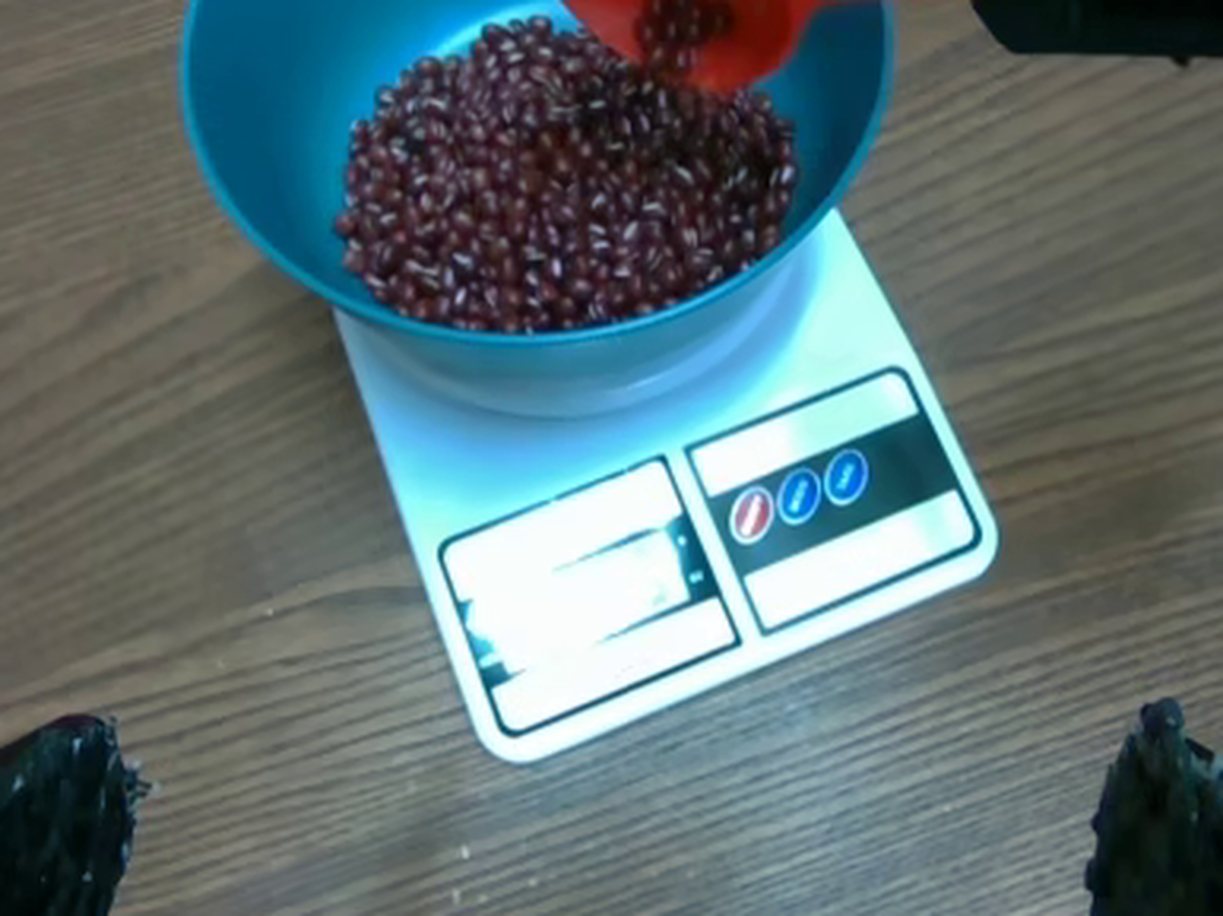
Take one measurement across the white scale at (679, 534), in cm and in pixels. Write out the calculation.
Real size ≈ 15.1 cm
Opposite edges: (414, 547), (923, 370)
Size in pixels = √((923 - 414)² + (547 - 370)²) = 539 px
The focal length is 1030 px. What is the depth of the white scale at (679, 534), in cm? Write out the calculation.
Depth = focal length · real size / size in pixels = 1030 · 15.1 / 539 = 28.9 cm
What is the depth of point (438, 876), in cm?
27.0
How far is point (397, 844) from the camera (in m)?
0.273
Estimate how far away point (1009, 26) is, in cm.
17.6
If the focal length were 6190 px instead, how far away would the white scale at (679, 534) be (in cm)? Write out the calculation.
Depth = focal length · real size / size in pixels = 6190 · 15.1 / 539 = 173.4 cm
